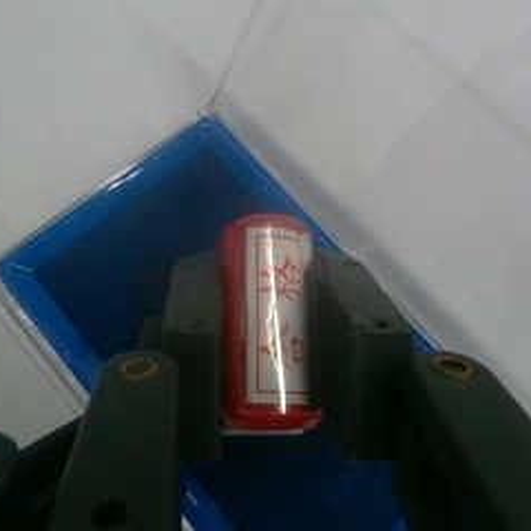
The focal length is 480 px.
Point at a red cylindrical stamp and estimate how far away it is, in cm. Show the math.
Pixel: (266, 277)
Endpoints: (262, 215), (272, 429)
Size in the image = √((272 − 262)² + (429 − 215)²) = 214 px
Physical size ≈ 3.9 cm
Depth = focal length × physical size / size in the image = 480 × 3.9 / 214 = 8.7 cm
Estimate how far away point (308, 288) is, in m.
0.09
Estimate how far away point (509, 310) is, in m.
0.16
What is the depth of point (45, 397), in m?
0.14
